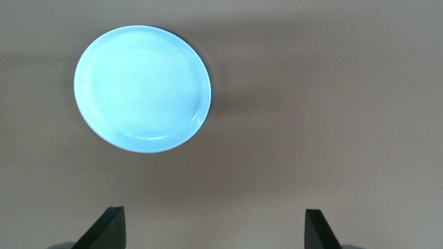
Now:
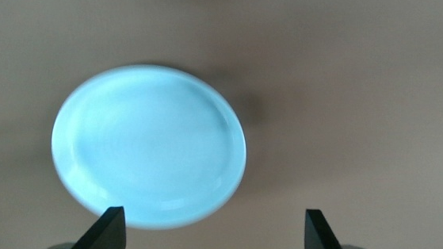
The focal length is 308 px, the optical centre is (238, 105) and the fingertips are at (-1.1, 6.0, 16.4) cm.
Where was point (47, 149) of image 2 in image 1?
[70, 79]
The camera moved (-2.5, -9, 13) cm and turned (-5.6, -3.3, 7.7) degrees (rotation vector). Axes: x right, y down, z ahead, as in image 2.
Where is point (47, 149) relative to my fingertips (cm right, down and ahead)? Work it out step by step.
In image 1: (70, 79)
Lens distortion: small
With the camera's turn undone = (70, 79) rotated by (5.6, 3.3, -7.7) degrees = (87, 71)
Shift in y = 71 - 149 = -78 px
Pixels from centre = 71 - 105 = -34 px
Depth = (focal length × move down - pixels from centre × move ahead) / shift = (308 × (-9) - (-34) × 13) / (-78) = (-2772 - (-442)) / (-78) = -2330 / (-78) = 29.9 cm
Right of the camera ≈ -18.7 cm
Down from the camera ≈ 4.4 cm
Offset = (right, down, depth) - fingertips = (-18.7, 4.4, 29.9) - (-1.1, 6.0, 16.4) = (-17.6, -1.6, 13.5) cm
If I closed now, would that point be between the fingertips? no
